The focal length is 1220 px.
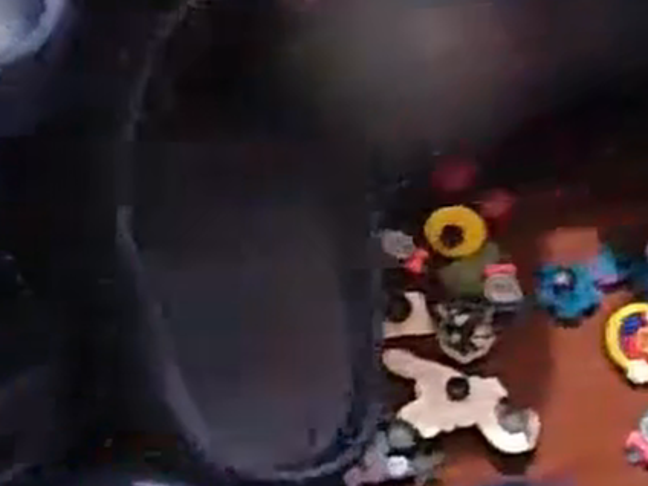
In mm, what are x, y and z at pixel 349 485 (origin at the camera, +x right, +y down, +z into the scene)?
(9, 90, 450)

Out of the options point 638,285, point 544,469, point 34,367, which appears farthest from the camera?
point 638,285

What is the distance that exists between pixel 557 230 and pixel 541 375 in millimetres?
70

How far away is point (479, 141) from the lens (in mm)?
528

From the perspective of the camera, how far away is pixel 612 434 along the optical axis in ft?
1.56

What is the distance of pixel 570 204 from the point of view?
0.53 meters

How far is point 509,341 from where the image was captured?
1.613 ft

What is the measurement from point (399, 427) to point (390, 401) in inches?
0.43

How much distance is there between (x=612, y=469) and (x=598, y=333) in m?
0.06

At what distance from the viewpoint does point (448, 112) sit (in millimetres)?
527

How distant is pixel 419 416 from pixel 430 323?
0.05 m

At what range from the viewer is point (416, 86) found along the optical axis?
525mm

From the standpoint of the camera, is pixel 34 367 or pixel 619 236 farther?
pixel 619 236

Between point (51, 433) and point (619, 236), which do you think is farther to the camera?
point (619, 236)

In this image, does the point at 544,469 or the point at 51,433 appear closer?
the point at 51,433

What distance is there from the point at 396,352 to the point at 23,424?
0.499ft

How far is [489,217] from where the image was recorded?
0.52 meters

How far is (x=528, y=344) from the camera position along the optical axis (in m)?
0.49

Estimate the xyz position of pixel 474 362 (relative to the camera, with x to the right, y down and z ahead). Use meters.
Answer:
(0.060, 0.048, 0.485)

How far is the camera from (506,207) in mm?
525

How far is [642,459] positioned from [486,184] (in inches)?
5.30

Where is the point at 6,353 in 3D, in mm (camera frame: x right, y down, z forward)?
(-105, 37, 400)

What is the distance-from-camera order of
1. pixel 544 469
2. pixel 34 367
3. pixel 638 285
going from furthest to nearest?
pixel 638 285 > pixel 544 469 > pixel 34 367
